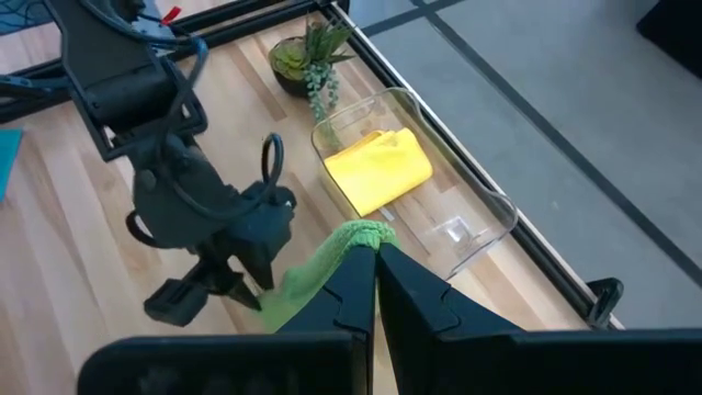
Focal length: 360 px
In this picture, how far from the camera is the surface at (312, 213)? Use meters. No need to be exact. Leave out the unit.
0.53
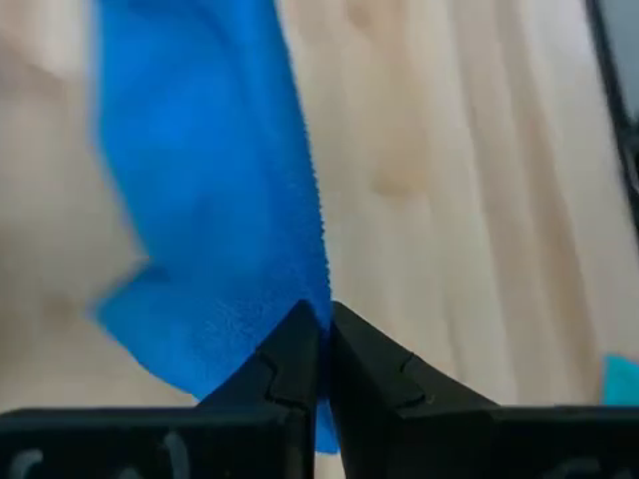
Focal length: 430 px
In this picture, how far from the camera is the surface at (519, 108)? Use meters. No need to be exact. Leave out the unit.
0.37
